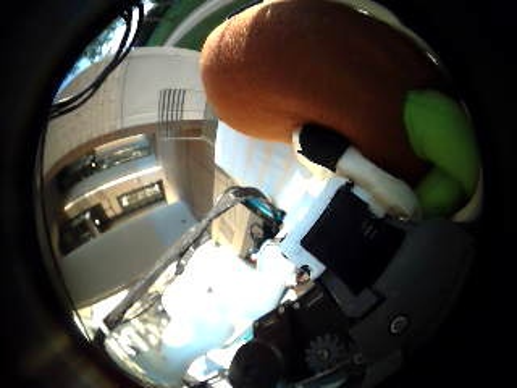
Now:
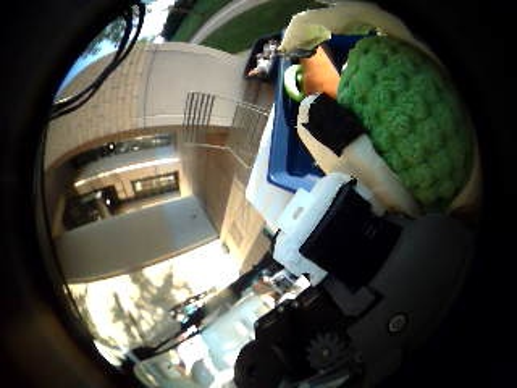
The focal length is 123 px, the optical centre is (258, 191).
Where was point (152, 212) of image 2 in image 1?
[142, 222]
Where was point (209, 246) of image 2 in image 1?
[202, 247]
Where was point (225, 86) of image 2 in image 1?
[196, 81]
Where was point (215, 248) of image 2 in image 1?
[209, 248]
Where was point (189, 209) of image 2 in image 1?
[177, 213]
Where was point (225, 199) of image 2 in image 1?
[210, 196]
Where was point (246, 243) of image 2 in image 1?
[237, 236]
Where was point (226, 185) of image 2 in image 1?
[210, 181]
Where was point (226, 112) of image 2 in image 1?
[199, 105]
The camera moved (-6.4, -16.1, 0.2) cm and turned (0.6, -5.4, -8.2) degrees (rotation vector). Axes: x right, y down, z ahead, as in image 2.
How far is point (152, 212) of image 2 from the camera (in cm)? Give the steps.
Same point in image 1: (142, 222)
Lens distortion: too large to triangulate
Estimated depth ≈ 295.2 cm
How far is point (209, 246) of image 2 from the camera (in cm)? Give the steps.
Same point in image 1: (202, 247)
Lens distortion: too large to triangulate
Estimated depth ≈ 303.6 cm
